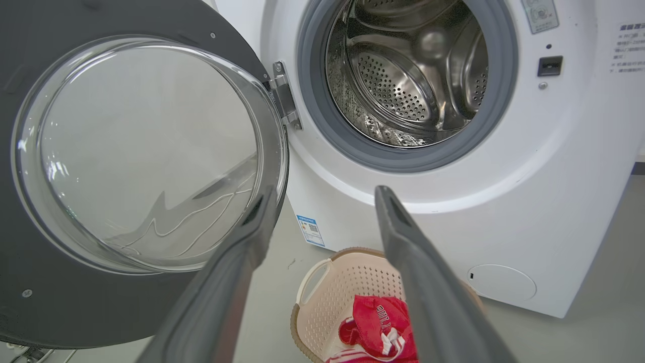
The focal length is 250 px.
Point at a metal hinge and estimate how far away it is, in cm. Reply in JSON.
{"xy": [278, 83], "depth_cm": 50.3}
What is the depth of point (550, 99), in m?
0.302
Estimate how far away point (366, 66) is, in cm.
79.8
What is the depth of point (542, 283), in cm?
43.0
